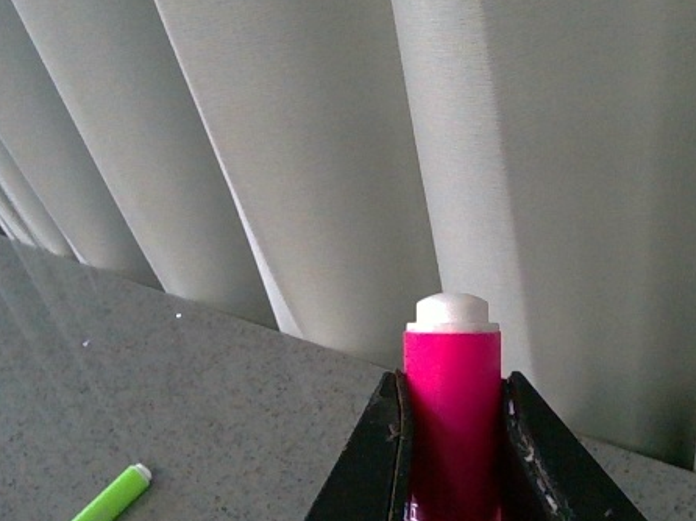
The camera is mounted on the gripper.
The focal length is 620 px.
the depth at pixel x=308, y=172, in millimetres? The depth is 375 mm.
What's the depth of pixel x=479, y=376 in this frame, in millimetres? 87 mm.
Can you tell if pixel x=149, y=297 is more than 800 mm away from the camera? No.
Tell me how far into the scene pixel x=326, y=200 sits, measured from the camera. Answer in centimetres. Approximately 38.7 cm.
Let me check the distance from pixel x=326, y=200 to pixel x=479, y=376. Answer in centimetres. About 30.6 cm, straight-line.
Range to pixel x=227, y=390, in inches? Close to 17.4 in.
